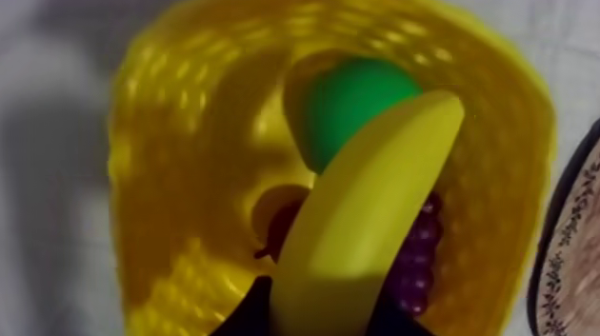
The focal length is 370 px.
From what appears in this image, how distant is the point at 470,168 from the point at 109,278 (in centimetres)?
26.4

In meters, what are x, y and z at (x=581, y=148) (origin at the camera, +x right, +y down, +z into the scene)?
(0.242, -0.019, 0.249)

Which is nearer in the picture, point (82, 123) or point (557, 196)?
point (82, 123)

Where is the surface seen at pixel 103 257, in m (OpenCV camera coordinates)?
(-0.149, 0.067, 0.244)

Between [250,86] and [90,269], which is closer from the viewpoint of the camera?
[250,86]

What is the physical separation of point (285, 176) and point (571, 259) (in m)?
0.275

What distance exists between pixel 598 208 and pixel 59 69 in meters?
0.454

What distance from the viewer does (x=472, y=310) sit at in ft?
0.587

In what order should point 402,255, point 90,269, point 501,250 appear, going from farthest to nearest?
1. point 90,269
2. point 402,255
3. point 501,250

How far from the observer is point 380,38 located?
0.560ft

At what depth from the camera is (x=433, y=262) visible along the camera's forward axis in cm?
21.1

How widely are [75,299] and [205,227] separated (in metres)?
0.166

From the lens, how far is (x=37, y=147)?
0.220m

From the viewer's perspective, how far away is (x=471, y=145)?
185 millimetres

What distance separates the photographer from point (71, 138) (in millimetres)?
221

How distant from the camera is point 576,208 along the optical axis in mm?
250

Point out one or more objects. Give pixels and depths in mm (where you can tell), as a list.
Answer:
- banana (367, 212)
- small red fruit (281, 227)
- green pear (354, 102): 172 mm

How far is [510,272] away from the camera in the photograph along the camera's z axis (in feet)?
0.518
